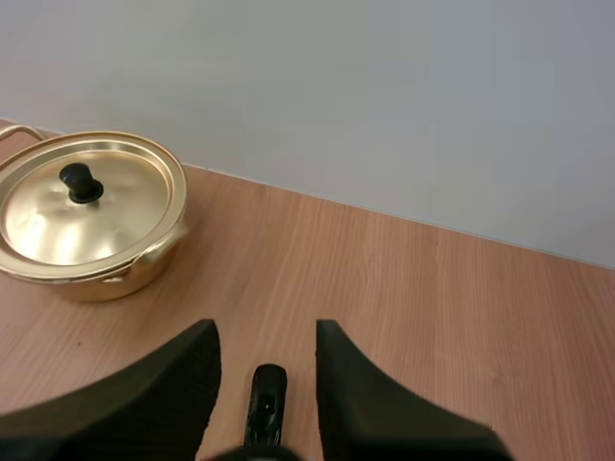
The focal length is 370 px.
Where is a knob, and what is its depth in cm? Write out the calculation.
Location: (86, 189)
Edges: (69, 192), (91, 175)
Size in the image = √((91 − 69)² + (192 − 175)²) = 28 px
Physical size ≈ 2.3 cm
Depth = focal length × physical size ÷ size in the image = 370 × 2.3 ÷ 28 = 30.4 cm
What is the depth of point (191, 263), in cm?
37.3
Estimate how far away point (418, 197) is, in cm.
41.2
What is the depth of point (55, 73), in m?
0.400
